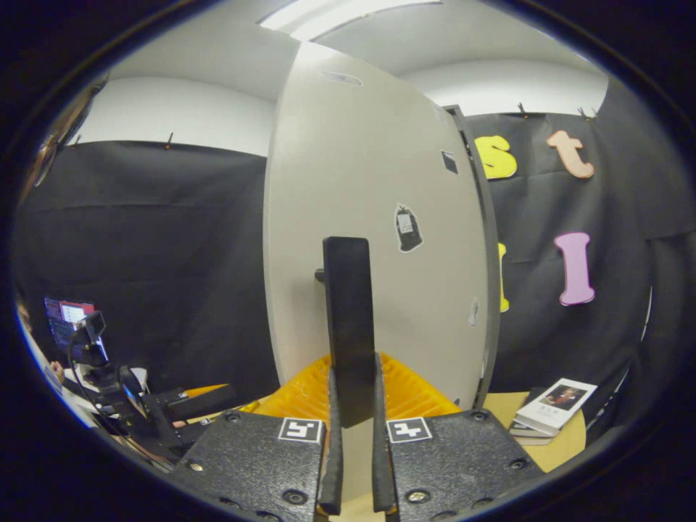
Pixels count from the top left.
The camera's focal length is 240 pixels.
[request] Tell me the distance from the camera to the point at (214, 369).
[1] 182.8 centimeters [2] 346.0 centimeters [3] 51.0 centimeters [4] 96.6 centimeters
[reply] 3
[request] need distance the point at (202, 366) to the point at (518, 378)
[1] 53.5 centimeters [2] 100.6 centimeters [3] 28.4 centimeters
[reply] 2
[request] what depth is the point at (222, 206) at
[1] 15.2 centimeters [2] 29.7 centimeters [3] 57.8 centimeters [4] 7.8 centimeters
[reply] 3
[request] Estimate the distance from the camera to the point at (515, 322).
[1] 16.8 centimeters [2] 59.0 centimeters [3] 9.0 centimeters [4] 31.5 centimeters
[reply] 2
